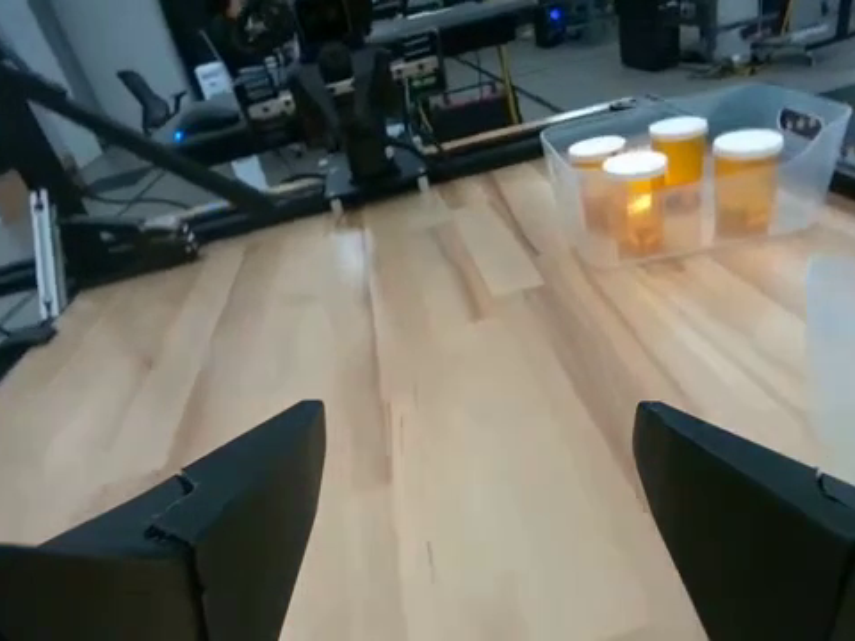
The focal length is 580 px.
| jaw alignment to the white cap @ x=747, y=143 | 8.4 in right and 1.3 in up |
| the white cap @ x=747, y=143 camera depth | 16.1 in |
